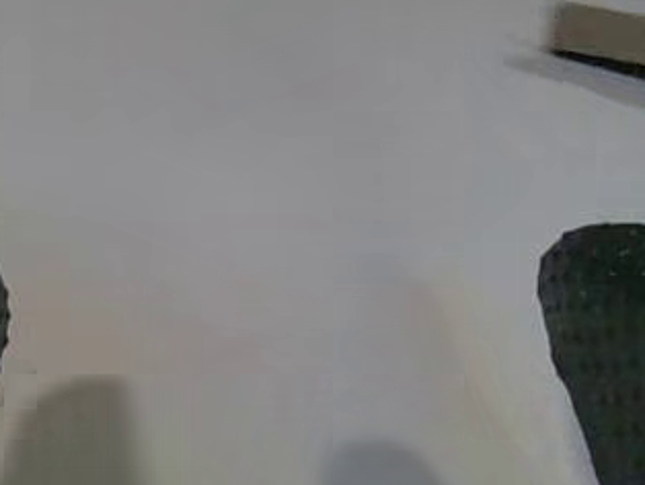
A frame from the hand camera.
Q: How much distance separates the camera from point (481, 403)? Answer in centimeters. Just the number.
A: 13.7
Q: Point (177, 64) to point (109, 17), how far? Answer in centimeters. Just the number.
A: 3.9
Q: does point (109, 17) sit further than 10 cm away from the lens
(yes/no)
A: Yes
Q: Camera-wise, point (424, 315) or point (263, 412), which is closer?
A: point (263, 412)
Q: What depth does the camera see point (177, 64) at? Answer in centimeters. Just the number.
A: 22.7
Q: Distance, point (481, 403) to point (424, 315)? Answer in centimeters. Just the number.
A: 2.1
